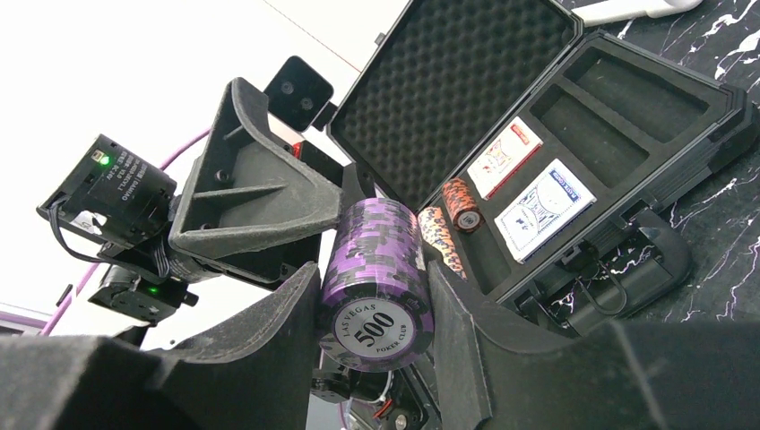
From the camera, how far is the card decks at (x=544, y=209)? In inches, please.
approximately 14.7 inches

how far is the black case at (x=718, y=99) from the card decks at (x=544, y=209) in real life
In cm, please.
approximately 15.1 centimeters

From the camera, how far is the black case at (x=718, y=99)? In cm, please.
approximately 29.0 centimeters

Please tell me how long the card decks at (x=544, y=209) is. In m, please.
approximately 0.089 meters

